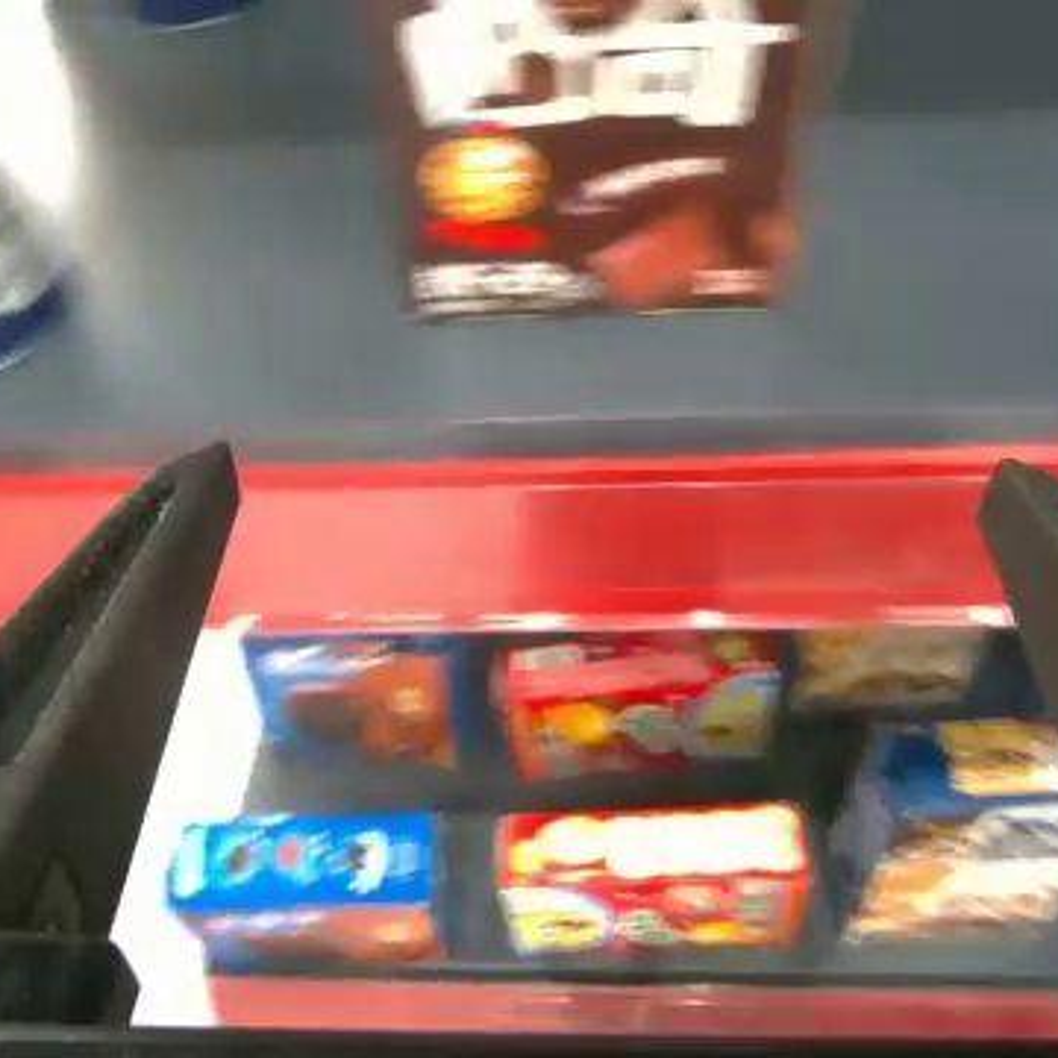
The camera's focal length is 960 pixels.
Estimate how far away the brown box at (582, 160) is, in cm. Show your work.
Physical size ≈ 8.4 cm
Opposite edges: (395, 160), (789, 160)
Apparent size = 789 - 395 = 394 px
Depth = focal length * physical size / apparent size = 960 * 8.4 / 394 = 20.5 cm
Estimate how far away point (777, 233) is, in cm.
21.6
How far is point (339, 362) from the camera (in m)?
0.231
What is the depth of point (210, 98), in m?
0.330
